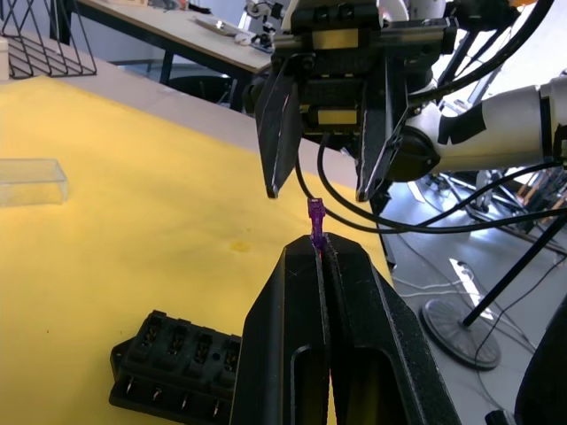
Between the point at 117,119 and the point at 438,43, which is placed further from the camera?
the point at 117,119

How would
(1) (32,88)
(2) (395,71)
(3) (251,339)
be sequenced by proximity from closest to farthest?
(3) (251,339)
(2) (395,71)
(1) (32,88)

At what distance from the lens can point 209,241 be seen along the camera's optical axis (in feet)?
1.030

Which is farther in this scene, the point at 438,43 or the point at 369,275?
the point at 438,43

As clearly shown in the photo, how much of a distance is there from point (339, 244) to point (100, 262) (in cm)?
22.6

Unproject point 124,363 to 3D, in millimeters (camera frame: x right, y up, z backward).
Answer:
(-81, -76, -175)

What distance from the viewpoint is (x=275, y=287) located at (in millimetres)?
72

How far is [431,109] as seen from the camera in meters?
0.309

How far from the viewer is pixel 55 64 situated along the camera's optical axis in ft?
1.861

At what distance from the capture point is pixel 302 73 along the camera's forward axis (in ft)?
0.537

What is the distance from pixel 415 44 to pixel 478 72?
33mm

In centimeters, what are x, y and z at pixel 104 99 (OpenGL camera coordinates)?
(-25.5, 16.0, -49.0)

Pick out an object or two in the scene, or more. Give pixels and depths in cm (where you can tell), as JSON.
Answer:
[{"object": "purple fuse", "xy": [315, 217], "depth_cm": 9.9}, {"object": "clear cover", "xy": [31, 181]}]

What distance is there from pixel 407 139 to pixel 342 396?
0.907 ft

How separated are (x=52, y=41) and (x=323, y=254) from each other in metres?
0.797

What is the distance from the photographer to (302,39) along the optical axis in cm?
15.6

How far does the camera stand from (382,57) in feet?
0.485

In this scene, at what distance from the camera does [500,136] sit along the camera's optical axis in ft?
0.962
